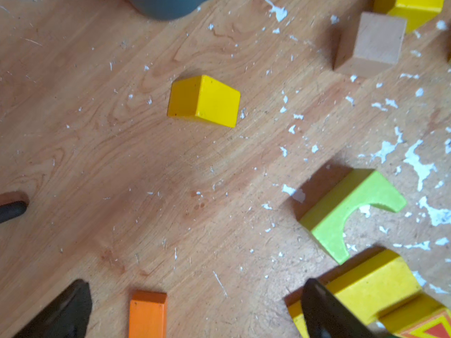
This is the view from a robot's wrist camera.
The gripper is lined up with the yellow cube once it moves 0.007 m right and 0.043 m up.
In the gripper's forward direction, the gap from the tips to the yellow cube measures 0.111 m.
